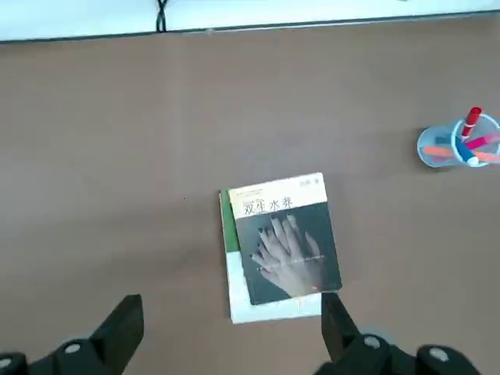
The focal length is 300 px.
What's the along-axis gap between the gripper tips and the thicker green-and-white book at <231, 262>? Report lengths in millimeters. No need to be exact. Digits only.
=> 373
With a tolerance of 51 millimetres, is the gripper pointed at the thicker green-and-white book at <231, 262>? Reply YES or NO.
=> NO
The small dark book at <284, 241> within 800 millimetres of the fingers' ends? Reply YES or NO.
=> YES
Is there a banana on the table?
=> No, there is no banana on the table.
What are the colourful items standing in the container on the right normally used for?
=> They are normally used for writing or drawing.
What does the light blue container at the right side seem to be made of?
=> Translucent plastic
